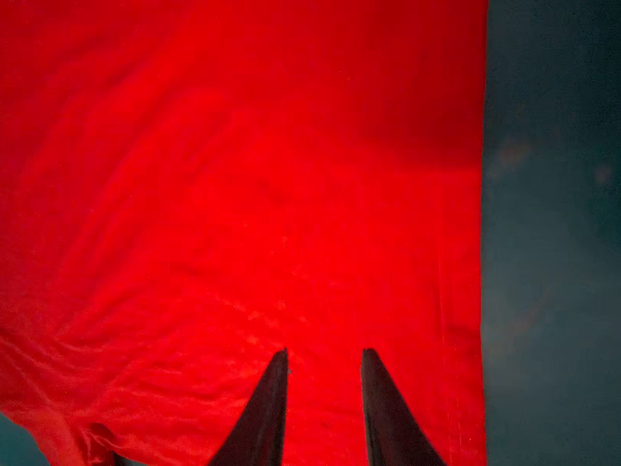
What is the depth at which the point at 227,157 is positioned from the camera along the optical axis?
0.181m

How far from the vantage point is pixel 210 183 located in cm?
19.1

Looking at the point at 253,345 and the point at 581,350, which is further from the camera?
the point at 253,345

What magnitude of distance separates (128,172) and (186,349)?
6.01 inches

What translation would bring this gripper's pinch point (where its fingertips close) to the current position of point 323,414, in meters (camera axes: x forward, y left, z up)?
(0.120, -0.008, -0.090)

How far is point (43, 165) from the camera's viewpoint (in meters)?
0.244

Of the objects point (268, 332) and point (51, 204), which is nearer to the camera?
point (268, 332)

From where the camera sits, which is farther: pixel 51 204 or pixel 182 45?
pixel 51 204

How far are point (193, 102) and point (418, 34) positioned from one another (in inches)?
5.69

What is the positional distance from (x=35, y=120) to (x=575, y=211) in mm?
396

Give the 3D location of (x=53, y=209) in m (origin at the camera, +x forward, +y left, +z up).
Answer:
(0.256, 0.242, 0.022)

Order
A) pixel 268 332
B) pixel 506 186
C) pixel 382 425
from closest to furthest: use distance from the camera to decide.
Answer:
1. pixel 382 425
2. pixel 506 186
3. pixel 268 332

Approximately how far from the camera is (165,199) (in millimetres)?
209

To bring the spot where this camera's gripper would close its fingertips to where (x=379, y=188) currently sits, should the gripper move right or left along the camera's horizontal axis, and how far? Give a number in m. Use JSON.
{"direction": "right", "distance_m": 0.038}

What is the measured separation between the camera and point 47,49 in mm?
206

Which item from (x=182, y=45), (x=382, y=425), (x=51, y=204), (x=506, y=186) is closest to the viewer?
(x=382, y=425)

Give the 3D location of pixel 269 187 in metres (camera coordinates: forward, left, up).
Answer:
(0.177, 0.027, 0.029)

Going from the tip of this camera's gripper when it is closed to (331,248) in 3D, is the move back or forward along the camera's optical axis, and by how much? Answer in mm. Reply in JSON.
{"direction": "forward", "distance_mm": 77}

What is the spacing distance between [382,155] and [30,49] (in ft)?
0.950

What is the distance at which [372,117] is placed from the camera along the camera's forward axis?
0.473ft

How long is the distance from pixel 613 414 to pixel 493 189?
0.141 m

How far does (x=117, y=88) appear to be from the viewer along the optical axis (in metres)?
0.195

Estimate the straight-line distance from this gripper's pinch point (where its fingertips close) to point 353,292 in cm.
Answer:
8.6

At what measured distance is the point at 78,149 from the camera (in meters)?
0.224

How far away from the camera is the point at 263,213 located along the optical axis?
184 mm

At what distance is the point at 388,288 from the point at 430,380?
6.8 centimetres

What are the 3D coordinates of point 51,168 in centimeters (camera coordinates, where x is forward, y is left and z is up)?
(24.2, 23.2, 5.5)
